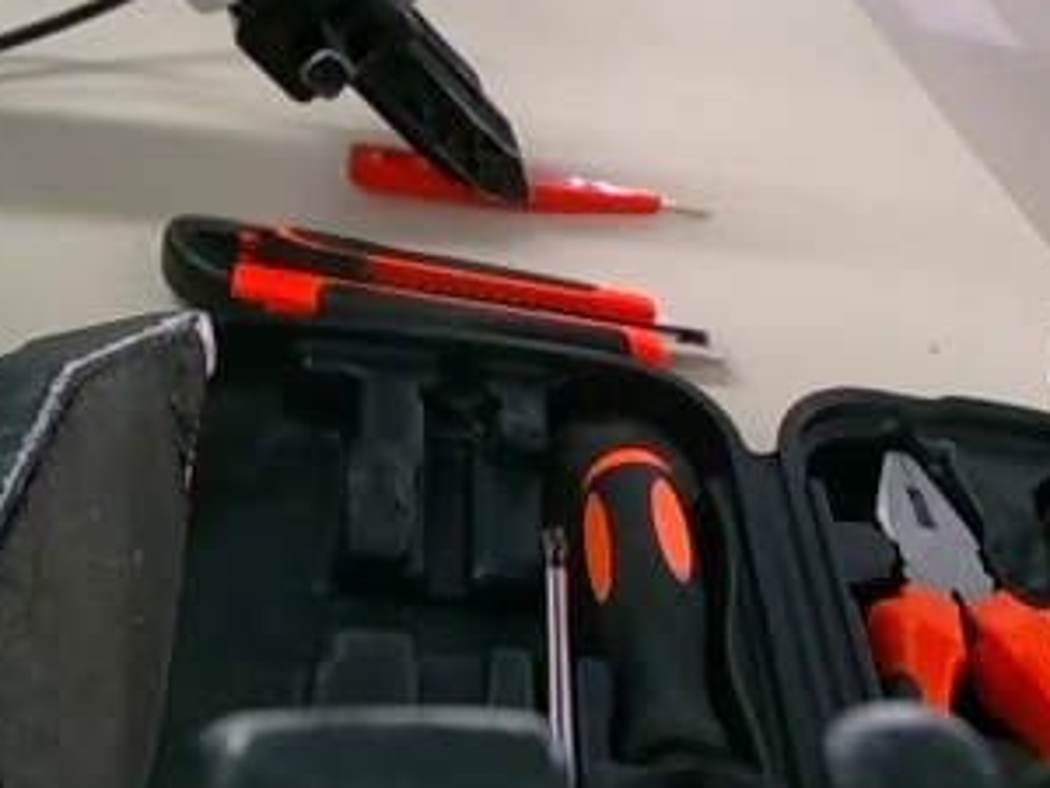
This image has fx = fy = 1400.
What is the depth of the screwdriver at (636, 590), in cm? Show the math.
True size ≈ 2.4 cm
Edge pixels: (583, 598), (701, 581)
Size in pixels = sqrt((701 - 583)^2 + (598 - 581)^2) = 119 px
Depth = focal length * true size / size in pixels = 1400 * 2.4 / 119 = 28.2 cm
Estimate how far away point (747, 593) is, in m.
0.290
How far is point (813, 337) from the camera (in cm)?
42.5
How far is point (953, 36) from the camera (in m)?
0.693
